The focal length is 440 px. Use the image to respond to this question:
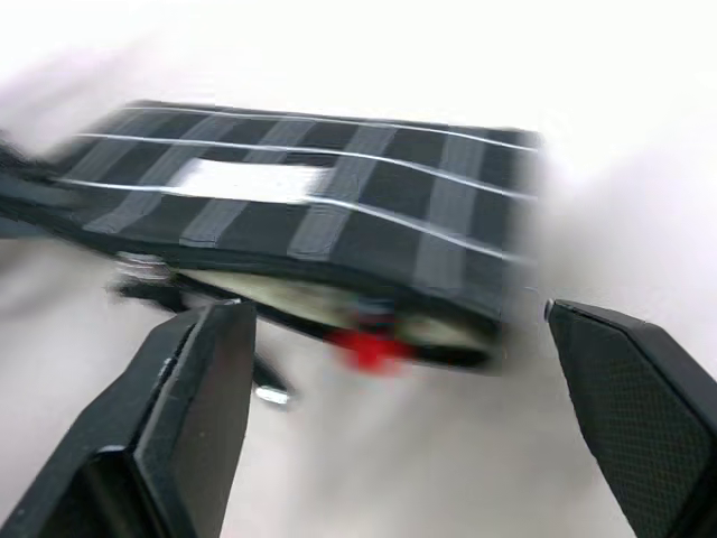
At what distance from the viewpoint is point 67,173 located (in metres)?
0.19

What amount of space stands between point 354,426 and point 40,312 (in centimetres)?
17.1

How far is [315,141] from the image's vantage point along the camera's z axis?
0.19 metres

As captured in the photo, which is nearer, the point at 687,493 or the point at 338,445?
the point at 687,493

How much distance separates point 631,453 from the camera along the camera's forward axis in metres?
0.07

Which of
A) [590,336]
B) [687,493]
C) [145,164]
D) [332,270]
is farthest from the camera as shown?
[145,164]

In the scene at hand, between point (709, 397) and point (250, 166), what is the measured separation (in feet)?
0.54

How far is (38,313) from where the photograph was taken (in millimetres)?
219

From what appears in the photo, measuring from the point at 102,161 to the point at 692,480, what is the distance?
0.23m

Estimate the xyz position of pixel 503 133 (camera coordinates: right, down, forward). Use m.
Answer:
(0.069, -0.062, 0.201)

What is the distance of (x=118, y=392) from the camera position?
0.06m

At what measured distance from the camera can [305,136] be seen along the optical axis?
0.20m

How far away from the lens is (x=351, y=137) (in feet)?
0.64

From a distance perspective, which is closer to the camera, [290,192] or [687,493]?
[687,493]

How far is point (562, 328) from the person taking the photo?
95 millimetres

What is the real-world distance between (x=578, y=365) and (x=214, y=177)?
148 millimetres

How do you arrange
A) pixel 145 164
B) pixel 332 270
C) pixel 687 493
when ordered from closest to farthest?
pixel 687 493 → pixel 332 270 → pixel 145 164

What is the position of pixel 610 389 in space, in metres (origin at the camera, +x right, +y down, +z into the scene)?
(0.045, 0.021, 0.077)

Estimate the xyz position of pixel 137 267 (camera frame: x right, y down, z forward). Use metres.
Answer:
(-0.077, 0.000, 0.157)

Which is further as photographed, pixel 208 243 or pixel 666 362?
pixel 208 243

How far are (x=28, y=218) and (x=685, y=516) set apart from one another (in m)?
0.20

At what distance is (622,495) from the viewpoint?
73 millimetres

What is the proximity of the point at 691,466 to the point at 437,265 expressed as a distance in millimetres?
85
